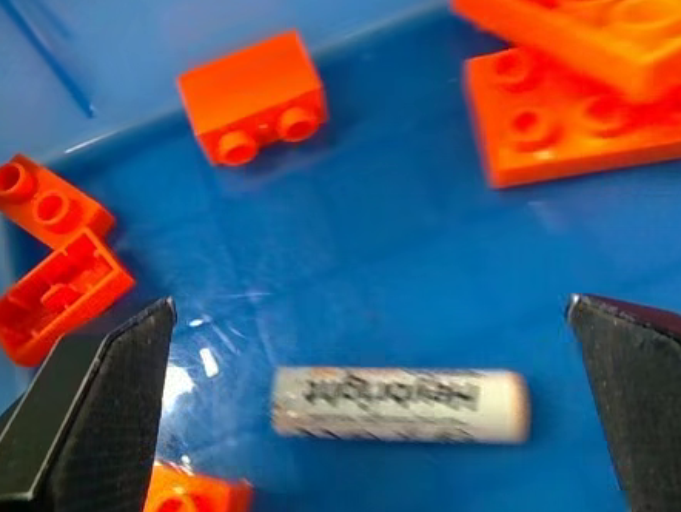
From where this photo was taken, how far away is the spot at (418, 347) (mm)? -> Around 141 mm
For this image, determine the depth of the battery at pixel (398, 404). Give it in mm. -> Around 128 mm
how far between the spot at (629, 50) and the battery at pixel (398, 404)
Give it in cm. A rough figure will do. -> Around 9 cm
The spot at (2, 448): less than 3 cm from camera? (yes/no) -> No
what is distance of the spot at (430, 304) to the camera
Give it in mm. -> Around 145 mm
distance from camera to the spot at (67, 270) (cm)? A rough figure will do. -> Around 15 cm
